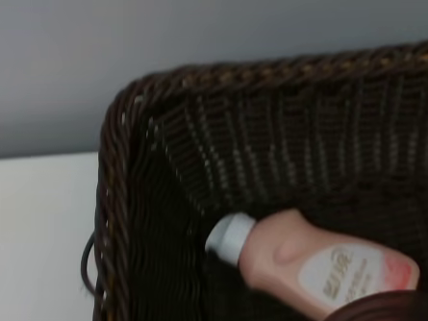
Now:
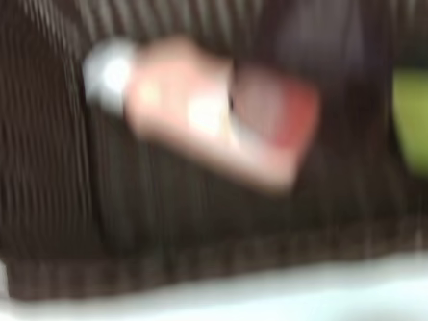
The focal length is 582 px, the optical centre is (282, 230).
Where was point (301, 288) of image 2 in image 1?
out of view
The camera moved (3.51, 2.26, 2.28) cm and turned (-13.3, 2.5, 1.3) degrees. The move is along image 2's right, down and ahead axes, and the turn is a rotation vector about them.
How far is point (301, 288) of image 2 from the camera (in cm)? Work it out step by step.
Same point in image 1: out of view, so can't triangulate
Depth ≈ 29.0 cm
